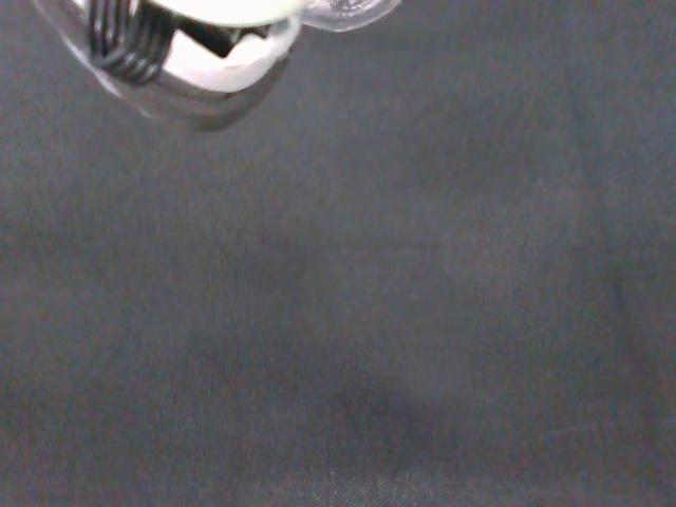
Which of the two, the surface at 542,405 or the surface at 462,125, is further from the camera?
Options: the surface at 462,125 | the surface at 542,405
the surface at 462,125
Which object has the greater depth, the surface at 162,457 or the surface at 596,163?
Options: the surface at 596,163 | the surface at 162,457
the surface at 596,163
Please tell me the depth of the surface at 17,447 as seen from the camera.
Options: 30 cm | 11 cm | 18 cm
18 cm
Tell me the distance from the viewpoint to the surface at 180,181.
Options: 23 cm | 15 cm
23 cm
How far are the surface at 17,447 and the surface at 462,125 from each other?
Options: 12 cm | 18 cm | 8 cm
18 cm
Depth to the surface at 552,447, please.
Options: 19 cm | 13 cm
19 cm
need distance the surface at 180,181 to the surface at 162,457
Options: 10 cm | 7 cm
10 cm
